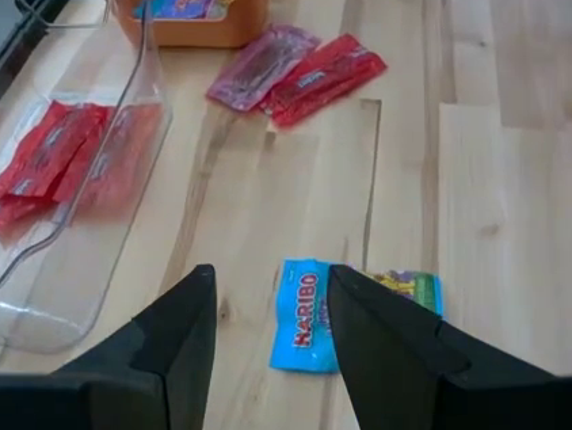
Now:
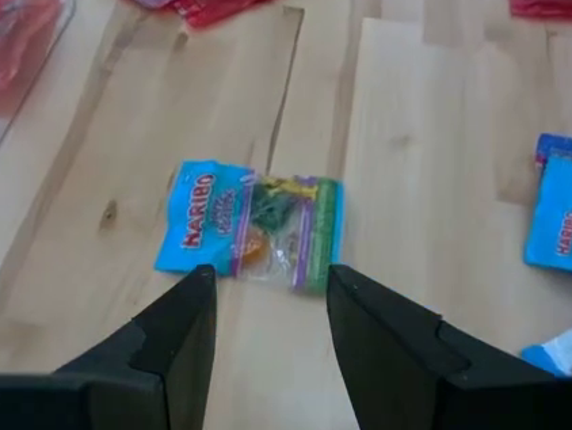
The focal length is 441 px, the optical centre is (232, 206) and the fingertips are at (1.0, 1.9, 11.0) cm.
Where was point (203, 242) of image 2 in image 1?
[314, 341]
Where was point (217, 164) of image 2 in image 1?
[317, 262]
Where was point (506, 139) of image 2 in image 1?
out of view
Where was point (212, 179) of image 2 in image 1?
[315, 279]
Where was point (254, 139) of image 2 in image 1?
[347, 235]
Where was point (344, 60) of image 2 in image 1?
[426, 149]
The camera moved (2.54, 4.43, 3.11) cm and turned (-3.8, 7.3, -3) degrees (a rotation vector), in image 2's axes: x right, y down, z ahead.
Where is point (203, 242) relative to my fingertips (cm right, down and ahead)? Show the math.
Match in image 1: (314, 341)
Lens distortion: small
Corrected for the turn = (314, 341) rotated by (3.8, -7.3, 3) degrees = (250, 310)
Disparity in y = 310 - 242 = 68 px
Pixels from centre = 310 - 206 = 104 px
Depth = (focal length × move down - pixels from centre × move ahead) / disparity = (441 × 4.43 - 104 × 3.11) / 68 = (1953.63 - 323.44) / 68 = 1630.19 / 68 = 24.0 cm
Right of the camera = (x - centre x) × depth / focal length = (203 - 232) × 24.0 / 441 = -1.6 cm
Down from the camera = (y - centre y) × depth / focal length = (242 - 206) × 24.0 / 441 = 2.0 cm
Offset = (right, down, depth) - fingertips = (-1.6, 2.0, 24.0) - (1.0, 1.9, 11.0) = (-2.6, 0.1, 13.0) cm
Would the fingertips close on that exact spot? no
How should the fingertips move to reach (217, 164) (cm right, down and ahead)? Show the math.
Match in image 1: (317, 262)
Lens distortion: small
Corrected for the turn = (317, 262) rotated by (3.8, -7.3, 3) degrees = (257, 235)
Disparity in y = 235 - 164 = 71 px
Pixels from centre = 235 - 206 = 29 px
Depth = (focal length × move down - pixels from centre × move ahead) / disparity = (441 × 4.43 - 29 × 3.11) / 71 = (1953.63 - 90.19) / 71 = 1863.44 / 71 = 26.2 cm
Right of the camera = (x - centre x) × depth / focal length = (217 - 232) × 26.2 / 441 = -0.9 cm
Down from the camera = (y - centre y) × depth / focal length = (164 - 206) × 26.2 / 441 = -2.5 cm
Offset = (right, down, depth) - fingertips = (-0.9, -2.5, 26.2) - (1.0, 1.9, 11.0) = (-1.9, -4.4, 15.2) cm
Would the fingertips close on that exact spot? no
